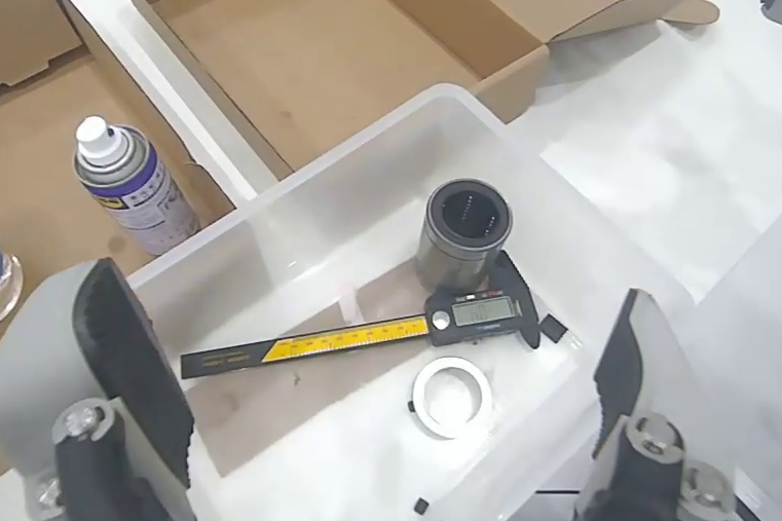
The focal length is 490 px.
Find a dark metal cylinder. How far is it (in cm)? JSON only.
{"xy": [469, 220], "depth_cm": 30.8}
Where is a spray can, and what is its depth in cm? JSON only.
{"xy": [117, 163], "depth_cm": 26.7}
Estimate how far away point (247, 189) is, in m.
0.378
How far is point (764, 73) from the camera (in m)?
0.447
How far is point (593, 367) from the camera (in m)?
0.326
